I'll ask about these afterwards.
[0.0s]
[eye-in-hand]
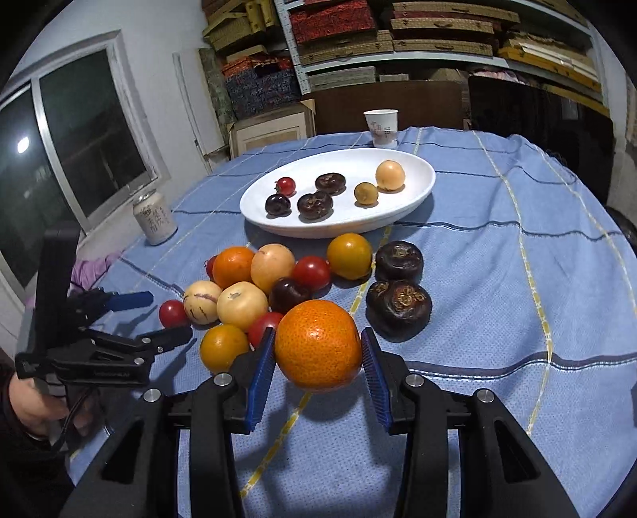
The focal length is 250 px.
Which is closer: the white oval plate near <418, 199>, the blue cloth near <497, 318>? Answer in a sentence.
Of the two, the white oval plate near <418, 199> and the blue cloth near <497, 318>, the one nearest the camera is the blue cloth.
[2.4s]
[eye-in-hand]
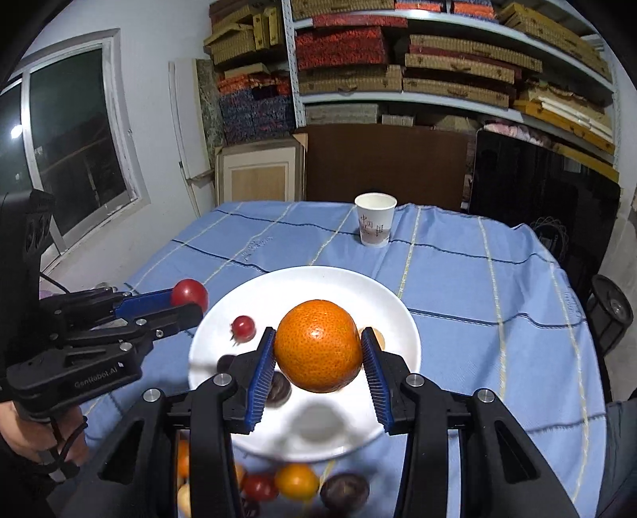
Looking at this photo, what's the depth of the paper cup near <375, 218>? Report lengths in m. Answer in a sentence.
The depth of the paper cup near <375, 218> is 0.396 metres.
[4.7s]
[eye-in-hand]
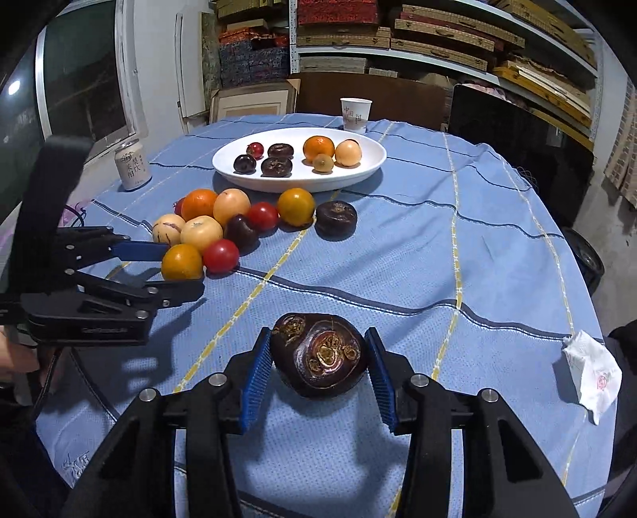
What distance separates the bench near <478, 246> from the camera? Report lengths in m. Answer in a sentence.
The range from the camera to the bench near <478, 246> is 0.225 metres.
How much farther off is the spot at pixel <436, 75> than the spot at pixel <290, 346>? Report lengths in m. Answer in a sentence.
The front-to-back separation from the spot at pixel <290, 346> back to the spot at pixel <436, 75> is 0.797 metres.
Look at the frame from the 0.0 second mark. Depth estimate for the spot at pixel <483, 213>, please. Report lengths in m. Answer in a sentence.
From the lens, the spot at pixel <483, 213> is about 0.231 metres away.
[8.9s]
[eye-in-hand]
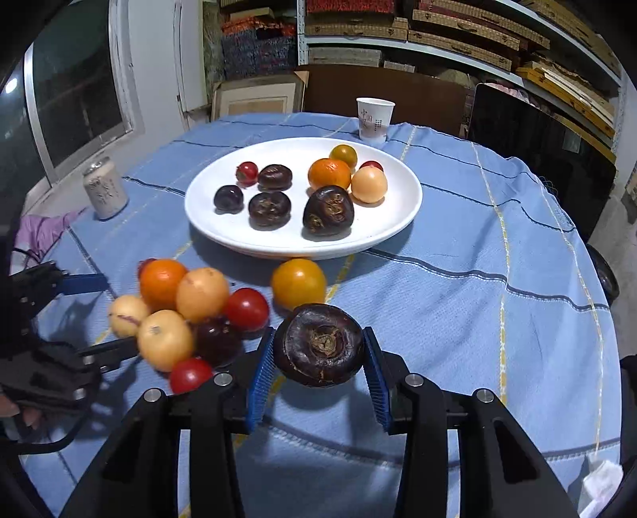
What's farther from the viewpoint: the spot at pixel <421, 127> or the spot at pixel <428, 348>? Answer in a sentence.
Of the two, the spot at pixel <421, 127> and the spot at pixel <428, 348>, the farther is the spot at pixel <421, 127>.
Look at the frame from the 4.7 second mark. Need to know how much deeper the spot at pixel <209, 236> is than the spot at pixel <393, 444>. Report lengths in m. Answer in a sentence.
Along the optical axis, the spot at pixel <209, 236> is offset behind the spot at pixel <393, 444> by 0.092 metres.
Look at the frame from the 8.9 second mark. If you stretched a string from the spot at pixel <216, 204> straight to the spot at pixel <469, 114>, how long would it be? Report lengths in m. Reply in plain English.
Straight-line distance, the spot at pixel <216, 204> to the spot at pixel <469, 114>: 1.249 metres.
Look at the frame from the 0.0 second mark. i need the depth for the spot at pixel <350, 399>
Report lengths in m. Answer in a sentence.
The spot at pixel <350, 399> appears at a camera distance of 0.135 metres.
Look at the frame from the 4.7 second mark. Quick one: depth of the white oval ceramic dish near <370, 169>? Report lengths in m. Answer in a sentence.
The white oval ceramic dish near <370, 169> lies at roughly 0.267 metres from the camera.
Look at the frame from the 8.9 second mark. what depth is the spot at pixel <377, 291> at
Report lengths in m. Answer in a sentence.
Relative to the camera, the spot at pixel <377, 291> sits at a depth of 0.189 metres.
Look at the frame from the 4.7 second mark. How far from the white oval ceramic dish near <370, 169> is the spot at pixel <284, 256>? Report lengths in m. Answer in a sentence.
From the spot at pixel <284, 256> to the white oval ceramic dish near <370, 169> it is 0.149 metres.
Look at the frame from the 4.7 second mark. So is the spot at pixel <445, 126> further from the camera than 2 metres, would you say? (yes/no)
no
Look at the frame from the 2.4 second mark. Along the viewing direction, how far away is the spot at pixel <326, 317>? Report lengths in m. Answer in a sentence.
Along the camera's viewing axis, the spot at pixel <326, 317> is 0.112 metres out.
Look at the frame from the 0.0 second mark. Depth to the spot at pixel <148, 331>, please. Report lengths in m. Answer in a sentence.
In camera coordinates, the spot at pixel <148, 331> has a depth of 0.216 metres.
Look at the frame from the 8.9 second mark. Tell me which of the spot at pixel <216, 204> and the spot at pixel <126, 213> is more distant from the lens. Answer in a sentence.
When the spot at pixel <216, 204> and the spot at pixel <126, 213> are compared by camera distance, the farther is the spot at pixel <126, 213>.
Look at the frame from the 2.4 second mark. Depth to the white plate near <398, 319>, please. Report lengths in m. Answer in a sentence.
The camera is separated from the white plate near <398, 319> by 0.270 metres.
